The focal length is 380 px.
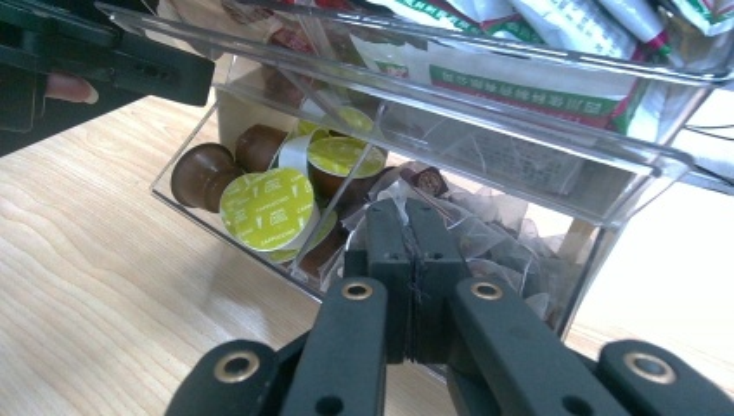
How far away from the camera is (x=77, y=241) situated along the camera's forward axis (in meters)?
0.328

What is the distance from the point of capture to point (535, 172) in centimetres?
15.7

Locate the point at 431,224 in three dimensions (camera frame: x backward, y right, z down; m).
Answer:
(-0.098, 0.017, 0.004)

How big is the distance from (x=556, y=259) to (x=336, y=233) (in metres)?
0.131

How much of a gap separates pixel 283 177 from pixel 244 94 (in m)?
0.071

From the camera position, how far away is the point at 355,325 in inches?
2.42

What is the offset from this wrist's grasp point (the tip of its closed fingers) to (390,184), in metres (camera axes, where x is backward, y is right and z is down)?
(-0.133, 0.007, -0.021)

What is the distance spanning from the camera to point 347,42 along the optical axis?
0.148m

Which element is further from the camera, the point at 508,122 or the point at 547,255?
the point at 547,255

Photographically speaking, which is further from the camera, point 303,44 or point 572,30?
point 303,44

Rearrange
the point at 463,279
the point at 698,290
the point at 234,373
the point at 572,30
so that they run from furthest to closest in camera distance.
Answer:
the point at 698,290 → the point at 572,30 → the point at 463,279 → the point at 234,373

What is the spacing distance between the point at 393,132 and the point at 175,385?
0.670 feet

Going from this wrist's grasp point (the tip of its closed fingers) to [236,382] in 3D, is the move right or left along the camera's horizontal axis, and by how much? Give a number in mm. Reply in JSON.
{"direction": "left", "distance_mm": 27}

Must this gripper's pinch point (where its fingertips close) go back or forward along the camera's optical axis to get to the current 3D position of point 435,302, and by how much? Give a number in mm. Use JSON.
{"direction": "back", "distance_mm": 33}

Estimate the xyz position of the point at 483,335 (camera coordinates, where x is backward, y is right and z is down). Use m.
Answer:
(-0.060, 0.019, 0.020)

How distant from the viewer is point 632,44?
0.400ft

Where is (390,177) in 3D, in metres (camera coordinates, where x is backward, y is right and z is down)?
(-0.247, 0.016, -0.019)

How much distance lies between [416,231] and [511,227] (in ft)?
0.510

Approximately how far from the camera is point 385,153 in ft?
0.849

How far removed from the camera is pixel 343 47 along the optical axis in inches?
5.98

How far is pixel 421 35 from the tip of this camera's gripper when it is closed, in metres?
0.064

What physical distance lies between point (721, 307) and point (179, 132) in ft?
1.812

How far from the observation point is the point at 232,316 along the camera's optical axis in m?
0.270

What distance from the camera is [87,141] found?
45.5 cm

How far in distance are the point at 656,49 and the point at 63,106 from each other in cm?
65.5

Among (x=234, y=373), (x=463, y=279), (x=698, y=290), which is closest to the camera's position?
(x=234, y=373)

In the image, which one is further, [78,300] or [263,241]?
[78,300]
